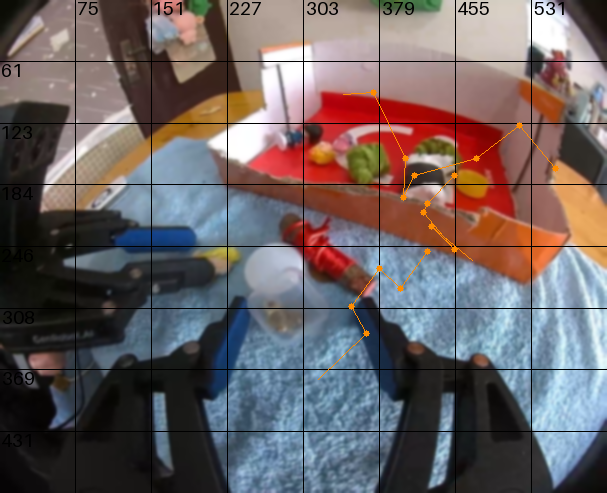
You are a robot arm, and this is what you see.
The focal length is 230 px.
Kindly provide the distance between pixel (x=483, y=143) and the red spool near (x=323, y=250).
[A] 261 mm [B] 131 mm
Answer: [A]
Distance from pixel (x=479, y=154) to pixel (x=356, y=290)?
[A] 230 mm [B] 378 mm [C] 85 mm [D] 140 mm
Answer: [A]
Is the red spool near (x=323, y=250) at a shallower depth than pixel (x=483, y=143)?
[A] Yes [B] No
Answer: [A]
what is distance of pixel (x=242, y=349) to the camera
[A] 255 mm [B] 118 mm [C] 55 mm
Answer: [B]
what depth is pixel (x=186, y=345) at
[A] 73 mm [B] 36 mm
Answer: [A]
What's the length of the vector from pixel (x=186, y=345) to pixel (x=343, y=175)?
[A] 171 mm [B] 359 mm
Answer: [A]
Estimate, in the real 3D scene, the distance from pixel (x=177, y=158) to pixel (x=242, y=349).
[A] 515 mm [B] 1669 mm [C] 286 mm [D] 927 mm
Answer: [C]
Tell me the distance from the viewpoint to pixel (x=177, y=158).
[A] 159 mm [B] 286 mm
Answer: [B]
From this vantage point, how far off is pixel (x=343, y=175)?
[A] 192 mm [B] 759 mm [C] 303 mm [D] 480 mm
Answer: [A]
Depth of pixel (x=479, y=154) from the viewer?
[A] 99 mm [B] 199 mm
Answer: [B]
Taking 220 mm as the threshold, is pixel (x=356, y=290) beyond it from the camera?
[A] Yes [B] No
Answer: [B]
